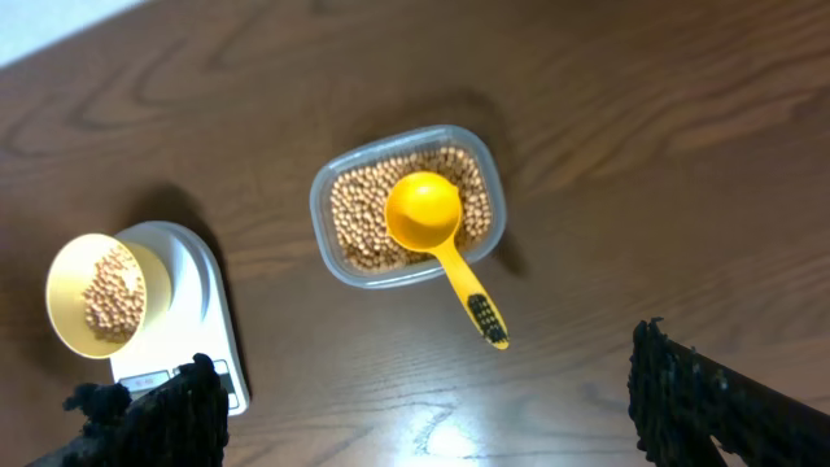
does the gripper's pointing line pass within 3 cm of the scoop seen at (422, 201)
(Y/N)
N

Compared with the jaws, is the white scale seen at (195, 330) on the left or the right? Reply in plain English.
The white scale seen at (195, 330) lies to the gripper's left.

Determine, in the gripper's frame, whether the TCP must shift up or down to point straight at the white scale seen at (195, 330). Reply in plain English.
In the gripper's frame, pointing straight at the white scale seen at (195, 330) requires the gripper to move down.

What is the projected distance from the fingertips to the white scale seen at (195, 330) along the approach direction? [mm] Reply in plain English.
The gripper's remaining advance to be level with the white scale seen at (195, 330) is 284 mm.

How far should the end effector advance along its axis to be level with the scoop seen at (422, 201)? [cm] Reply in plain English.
Looking down the gripper's axis, the fingertips are behind the scoop seen at (422, 201) by 26.2 cm.

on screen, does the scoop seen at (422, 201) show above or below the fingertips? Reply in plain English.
In the image, the scoop seen at (422, 201) is above the fingertips.

